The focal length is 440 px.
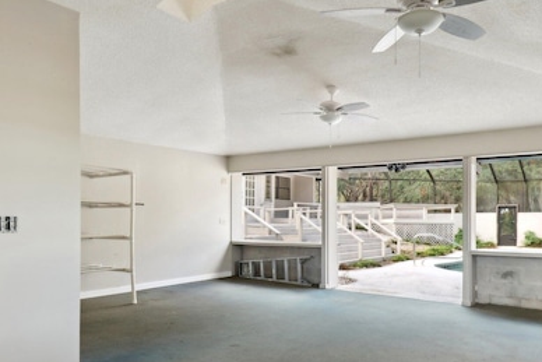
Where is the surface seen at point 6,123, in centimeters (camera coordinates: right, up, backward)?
(-160, 34, -285)

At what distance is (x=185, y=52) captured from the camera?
4831mm

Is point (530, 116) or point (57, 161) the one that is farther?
point (530, 116)

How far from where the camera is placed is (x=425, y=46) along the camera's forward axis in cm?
416

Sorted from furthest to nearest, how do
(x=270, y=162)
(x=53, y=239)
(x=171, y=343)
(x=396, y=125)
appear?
(x=270, y=162)
(x=396, y=125)
(x=171, y=343)
(x=53, y=239)

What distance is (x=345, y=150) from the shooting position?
7.34m

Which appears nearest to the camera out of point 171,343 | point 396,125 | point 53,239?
point 53,239

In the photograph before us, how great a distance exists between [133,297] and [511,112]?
17.8ft

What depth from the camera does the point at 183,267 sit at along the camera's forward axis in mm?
7920

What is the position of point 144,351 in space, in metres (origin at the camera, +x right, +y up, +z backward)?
(-1.13, -1.54, -3.94)

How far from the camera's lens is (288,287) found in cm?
740

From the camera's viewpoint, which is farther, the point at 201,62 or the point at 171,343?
the point at 201,62

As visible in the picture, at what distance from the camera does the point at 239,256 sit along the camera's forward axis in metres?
8.86

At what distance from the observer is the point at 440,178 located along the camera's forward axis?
13.3m

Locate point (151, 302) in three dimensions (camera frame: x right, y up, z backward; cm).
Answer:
(-165, -170, -614)

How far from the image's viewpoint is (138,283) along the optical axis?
23.8 ft

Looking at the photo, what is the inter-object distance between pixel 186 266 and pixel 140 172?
1847 mm

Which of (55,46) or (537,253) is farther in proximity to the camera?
(537,253)

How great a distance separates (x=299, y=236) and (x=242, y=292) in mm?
1969

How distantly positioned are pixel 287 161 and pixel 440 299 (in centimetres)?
354

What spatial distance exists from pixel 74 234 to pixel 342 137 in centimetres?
458

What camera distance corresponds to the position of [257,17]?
413 centimetres

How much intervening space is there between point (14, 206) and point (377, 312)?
4.15 m
